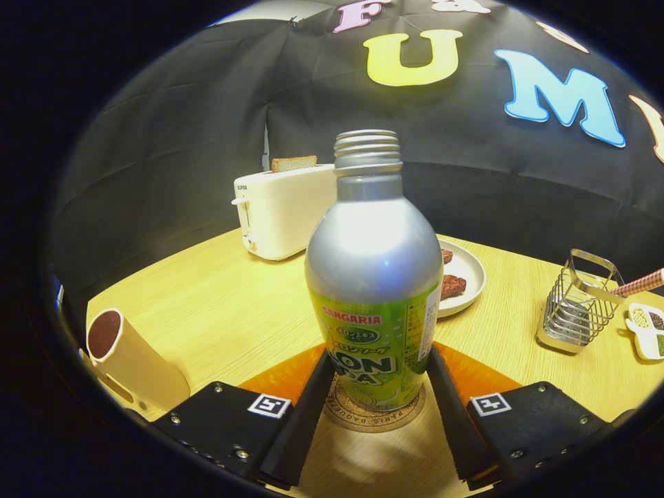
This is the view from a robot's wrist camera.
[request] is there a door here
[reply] no
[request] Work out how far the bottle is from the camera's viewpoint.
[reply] 3.0 inches
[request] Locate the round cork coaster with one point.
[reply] column 375, row 418
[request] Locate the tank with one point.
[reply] not in the image
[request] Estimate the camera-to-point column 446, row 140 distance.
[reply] 16.7 inches
